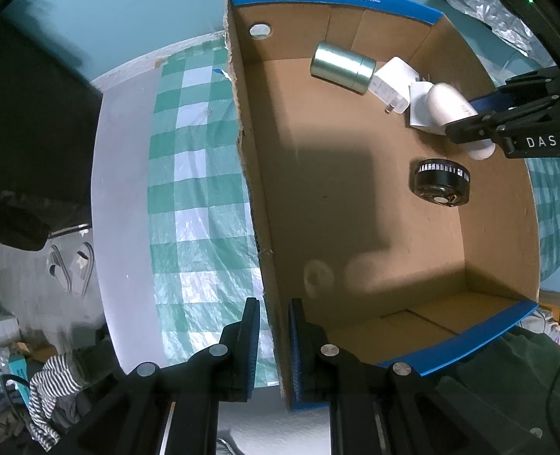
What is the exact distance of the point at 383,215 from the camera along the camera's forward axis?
0.214 meters

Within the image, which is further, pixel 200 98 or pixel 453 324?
pixel 200 98

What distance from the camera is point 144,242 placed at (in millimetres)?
209

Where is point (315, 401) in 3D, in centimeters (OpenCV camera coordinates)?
(1.3, 5.8, 6.3)

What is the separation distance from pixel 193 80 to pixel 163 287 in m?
0.234

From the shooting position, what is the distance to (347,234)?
0.212m

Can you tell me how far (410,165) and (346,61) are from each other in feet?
0.413

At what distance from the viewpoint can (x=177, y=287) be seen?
0.206 meters

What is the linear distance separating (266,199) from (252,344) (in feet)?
0.476

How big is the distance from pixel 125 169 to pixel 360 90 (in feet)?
0.877

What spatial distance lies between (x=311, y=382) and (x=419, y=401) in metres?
0.038

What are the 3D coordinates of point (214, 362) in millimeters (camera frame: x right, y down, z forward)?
(-22, 45, 68)

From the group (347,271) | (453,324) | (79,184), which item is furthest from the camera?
(79,184)

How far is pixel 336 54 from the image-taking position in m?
0.187

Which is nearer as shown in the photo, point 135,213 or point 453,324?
point 453,324

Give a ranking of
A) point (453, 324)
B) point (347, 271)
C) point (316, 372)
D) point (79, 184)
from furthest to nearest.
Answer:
point (79, 184), point (347, 271), point (453, 324), point (316, 372)

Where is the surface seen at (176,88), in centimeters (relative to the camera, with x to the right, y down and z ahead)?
(-11.9, -16.5, 22.4)

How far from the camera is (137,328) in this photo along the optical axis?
20.0 cm

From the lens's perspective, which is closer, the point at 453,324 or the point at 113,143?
the point at 453,324

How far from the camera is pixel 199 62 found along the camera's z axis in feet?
0.749

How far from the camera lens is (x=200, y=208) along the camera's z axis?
21.3 cm

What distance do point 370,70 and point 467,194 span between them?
0.494 feet

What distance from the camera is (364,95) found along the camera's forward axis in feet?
0.739
